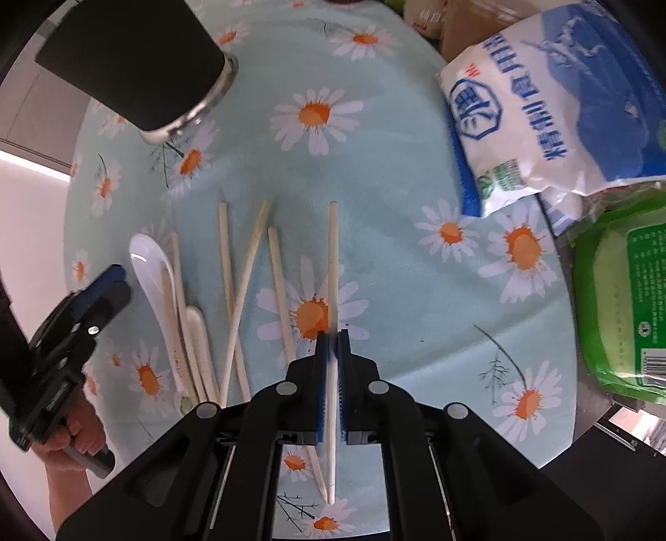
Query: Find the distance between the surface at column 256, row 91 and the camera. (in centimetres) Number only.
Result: 15.7
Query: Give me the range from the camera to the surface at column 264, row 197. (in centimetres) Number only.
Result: 15.0
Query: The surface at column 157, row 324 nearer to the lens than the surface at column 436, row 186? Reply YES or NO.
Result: NO.
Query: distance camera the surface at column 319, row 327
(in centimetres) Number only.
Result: 14.1
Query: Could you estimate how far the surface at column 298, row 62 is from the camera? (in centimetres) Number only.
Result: 15.3
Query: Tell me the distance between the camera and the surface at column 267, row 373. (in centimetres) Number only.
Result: 14.5
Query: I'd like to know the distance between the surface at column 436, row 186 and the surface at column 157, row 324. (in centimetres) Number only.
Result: 21.5
